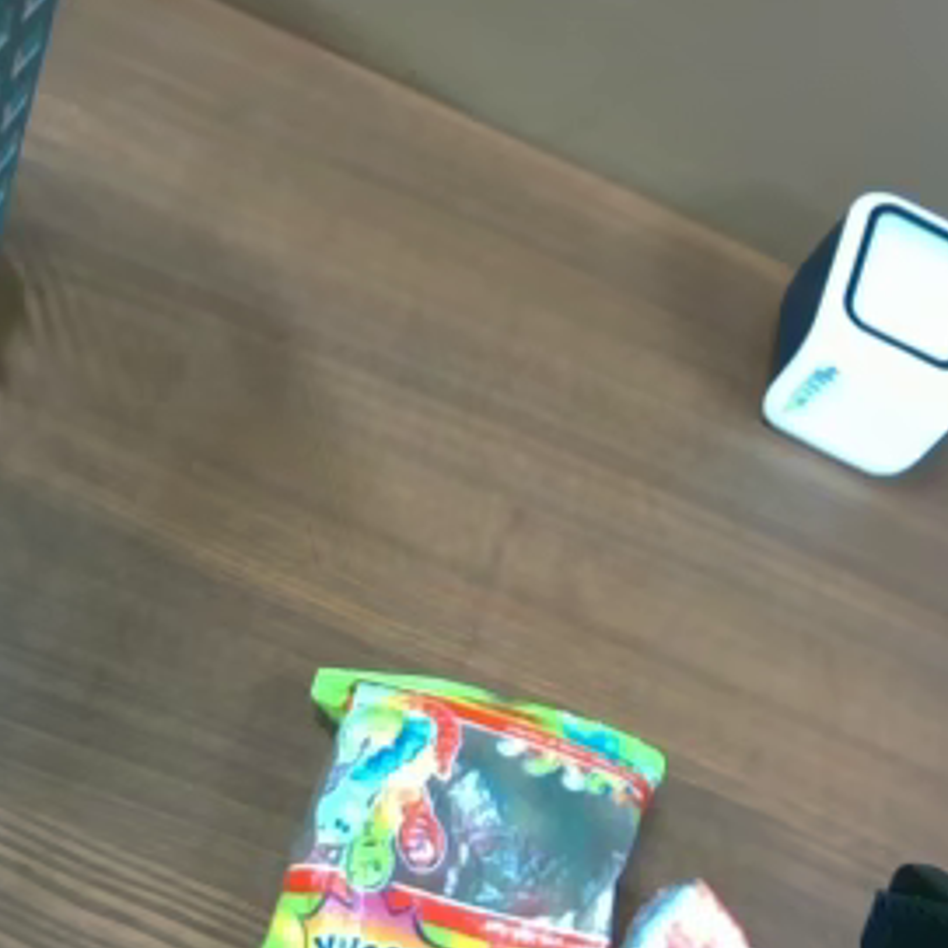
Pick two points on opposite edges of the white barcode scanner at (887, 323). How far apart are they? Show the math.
True size ≈ 13.9 cm
Endpoints: (826, 448), (941, 216)
Size in the image = √((941 - 826)² + (448 - 216)²) = 259 px
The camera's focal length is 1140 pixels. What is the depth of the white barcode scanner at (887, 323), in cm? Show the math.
Depth = focal length · true size / size in the image = 1140 · 13.9 / 259 = 61.2 cm
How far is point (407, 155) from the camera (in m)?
0.653
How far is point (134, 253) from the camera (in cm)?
54.7
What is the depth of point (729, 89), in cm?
63.7
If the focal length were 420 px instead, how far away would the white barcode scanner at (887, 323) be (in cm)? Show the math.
Depth = focal length · true size / size in the image = 420 · 13.9 / 259 = 22.5 cm
